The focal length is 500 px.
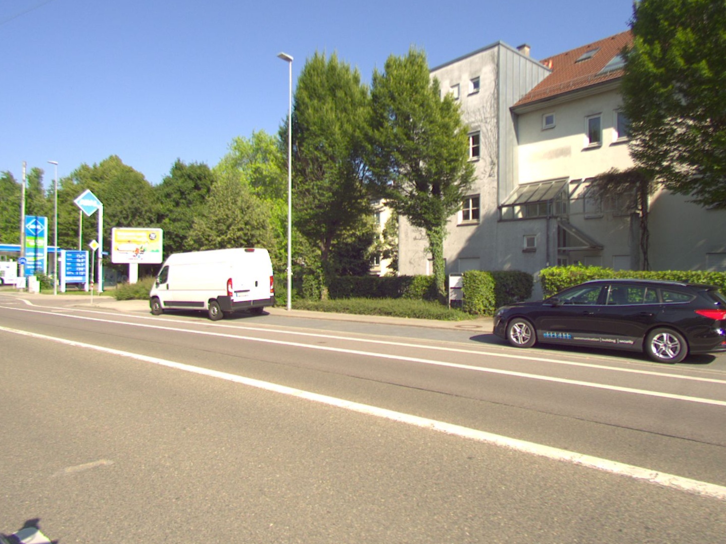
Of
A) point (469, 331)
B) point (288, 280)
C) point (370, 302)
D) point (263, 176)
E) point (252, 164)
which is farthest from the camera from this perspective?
point (263, 176)

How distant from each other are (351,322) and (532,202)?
30.7 feet

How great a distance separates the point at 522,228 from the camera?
20.6 metres

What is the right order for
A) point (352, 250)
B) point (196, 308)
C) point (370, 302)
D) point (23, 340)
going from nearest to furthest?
point (23, 340)
point (196, 308)
point (370, 302)
point (352, 250)

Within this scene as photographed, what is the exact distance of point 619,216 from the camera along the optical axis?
1919cm

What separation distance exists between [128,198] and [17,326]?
3059 cm

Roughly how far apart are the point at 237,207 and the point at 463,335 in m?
23.8

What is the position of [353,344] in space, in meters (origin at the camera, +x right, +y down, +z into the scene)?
(-0.21, 1.59, 11.39)

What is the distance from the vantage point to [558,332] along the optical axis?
32.8ft

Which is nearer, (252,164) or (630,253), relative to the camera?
(630,253)

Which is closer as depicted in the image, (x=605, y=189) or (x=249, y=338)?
(x=249, y=338)

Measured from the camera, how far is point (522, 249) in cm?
2063

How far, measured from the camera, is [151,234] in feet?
139

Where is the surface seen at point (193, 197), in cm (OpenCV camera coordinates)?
(-1496, -646, 4463)

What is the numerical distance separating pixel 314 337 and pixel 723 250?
45.9 feet

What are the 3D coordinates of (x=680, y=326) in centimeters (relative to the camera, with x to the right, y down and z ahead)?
(551, 93, 870)

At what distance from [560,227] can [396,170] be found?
795cm

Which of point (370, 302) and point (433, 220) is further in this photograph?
point (370, 302)

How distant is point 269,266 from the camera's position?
18.8m

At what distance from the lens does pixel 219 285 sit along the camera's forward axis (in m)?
17.7

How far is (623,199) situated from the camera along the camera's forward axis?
19.1 m

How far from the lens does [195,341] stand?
11559 millimetres

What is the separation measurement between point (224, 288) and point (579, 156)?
48.7 feet
